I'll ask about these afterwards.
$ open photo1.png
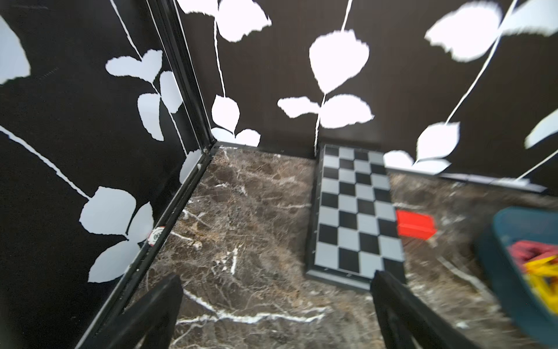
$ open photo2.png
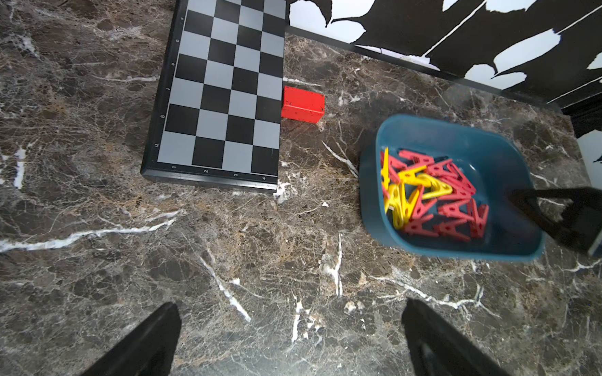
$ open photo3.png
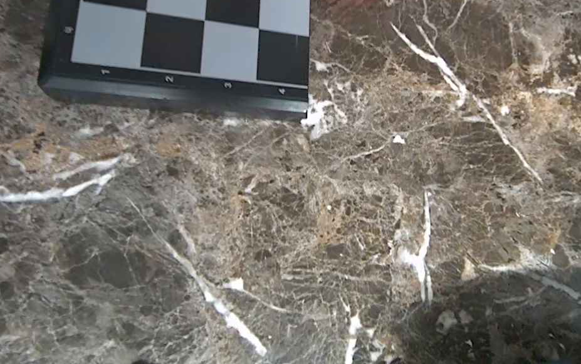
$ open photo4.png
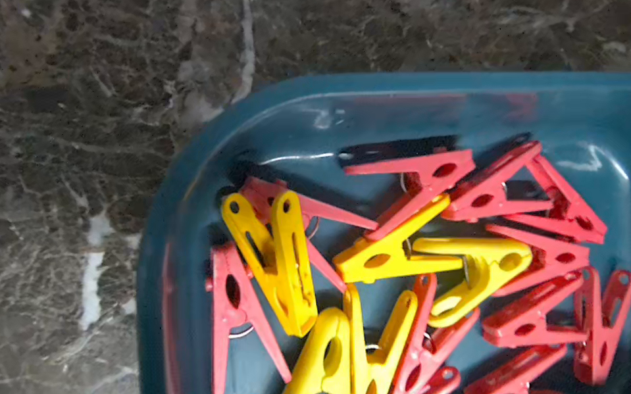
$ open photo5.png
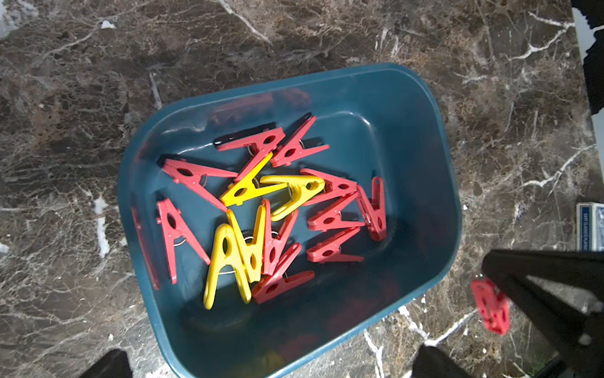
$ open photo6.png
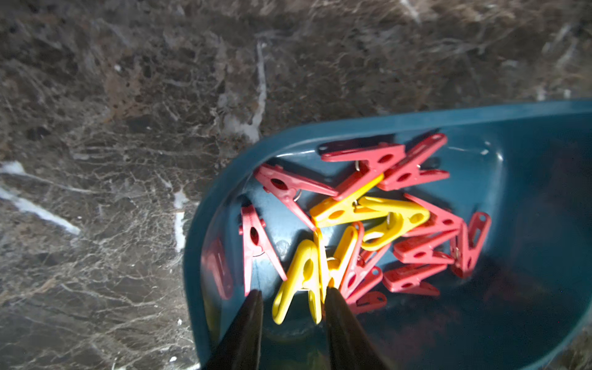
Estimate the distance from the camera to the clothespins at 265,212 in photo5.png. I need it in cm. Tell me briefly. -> Estimated at 23.3 centimetres.
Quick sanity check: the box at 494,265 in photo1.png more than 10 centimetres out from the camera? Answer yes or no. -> Yes
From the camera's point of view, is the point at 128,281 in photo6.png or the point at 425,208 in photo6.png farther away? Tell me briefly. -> Farther: the point at 425,208 in photo6.png
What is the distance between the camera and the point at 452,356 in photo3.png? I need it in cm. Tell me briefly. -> It's 28.4 centimetres away.
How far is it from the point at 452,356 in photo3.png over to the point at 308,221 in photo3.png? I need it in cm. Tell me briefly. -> My estimate is 13.1 centimetres.
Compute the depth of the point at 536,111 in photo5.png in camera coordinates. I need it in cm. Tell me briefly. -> Roughly 44.4 centimetres from the viewpoint.
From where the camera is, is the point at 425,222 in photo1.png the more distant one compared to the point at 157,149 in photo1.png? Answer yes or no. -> No
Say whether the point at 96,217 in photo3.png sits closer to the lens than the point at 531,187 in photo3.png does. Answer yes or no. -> Yes
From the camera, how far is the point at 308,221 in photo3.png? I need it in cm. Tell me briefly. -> The depth is 28.0 centimetres.
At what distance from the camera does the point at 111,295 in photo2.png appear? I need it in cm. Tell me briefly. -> Estimated at 21.5 centimetres.
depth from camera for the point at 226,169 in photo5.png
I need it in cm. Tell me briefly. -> 23.1 centimetres.
